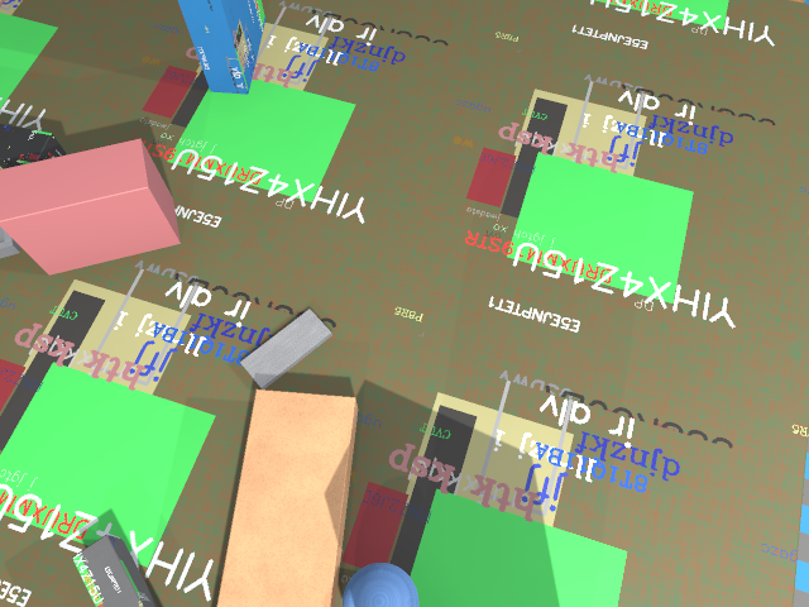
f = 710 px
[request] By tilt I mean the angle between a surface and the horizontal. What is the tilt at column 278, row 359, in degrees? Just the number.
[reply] 0
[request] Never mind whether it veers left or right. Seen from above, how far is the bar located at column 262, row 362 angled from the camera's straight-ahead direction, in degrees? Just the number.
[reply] 49
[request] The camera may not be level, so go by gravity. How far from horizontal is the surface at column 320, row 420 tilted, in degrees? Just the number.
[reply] 0
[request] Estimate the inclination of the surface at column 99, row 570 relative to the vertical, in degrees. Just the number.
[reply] 90
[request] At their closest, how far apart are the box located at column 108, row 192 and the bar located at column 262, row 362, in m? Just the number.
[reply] 0.14
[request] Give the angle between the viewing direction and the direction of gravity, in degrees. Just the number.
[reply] 25
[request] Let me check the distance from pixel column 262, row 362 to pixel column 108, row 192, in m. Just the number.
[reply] 0.19
